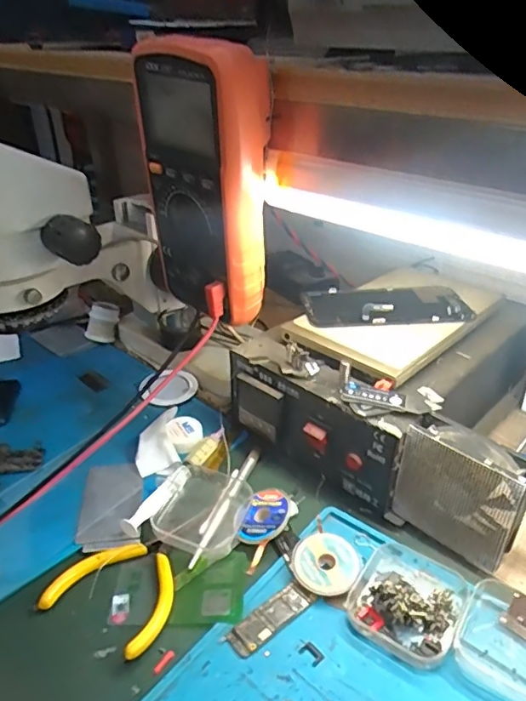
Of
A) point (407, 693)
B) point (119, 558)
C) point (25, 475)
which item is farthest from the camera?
point (25, 475)

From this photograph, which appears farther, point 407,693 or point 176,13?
point 176,13

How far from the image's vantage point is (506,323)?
1.620 feet

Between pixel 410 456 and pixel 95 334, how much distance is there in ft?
1.295

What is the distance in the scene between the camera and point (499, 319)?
497mm

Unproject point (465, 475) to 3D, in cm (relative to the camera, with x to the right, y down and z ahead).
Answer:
(12.8, 7.9, 35.0)

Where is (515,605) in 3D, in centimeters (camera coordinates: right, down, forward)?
(15.3, 15.5, 33.6)

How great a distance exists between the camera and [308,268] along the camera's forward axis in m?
0.703

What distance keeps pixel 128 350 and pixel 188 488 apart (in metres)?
0.260

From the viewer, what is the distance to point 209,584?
366 mm

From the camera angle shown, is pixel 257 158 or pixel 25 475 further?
pixel 25 475

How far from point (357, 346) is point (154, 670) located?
27.1 cm

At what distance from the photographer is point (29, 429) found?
50.4cm

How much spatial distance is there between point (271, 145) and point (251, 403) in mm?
208

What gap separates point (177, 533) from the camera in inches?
15.57

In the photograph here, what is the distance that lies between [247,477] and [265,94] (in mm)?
284

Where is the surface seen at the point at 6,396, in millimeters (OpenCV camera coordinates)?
(-255, 46, 551)

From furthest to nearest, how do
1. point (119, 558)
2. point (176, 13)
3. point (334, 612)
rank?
point (176, 13), point (119, 558), point (334, 612)

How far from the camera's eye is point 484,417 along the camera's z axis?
51.0 centimetres

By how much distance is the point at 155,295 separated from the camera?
520 millimetres

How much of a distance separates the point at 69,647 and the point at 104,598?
35 mm

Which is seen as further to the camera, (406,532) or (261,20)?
(261,20)

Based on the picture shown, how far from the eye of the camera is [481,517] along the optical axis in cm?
35.7
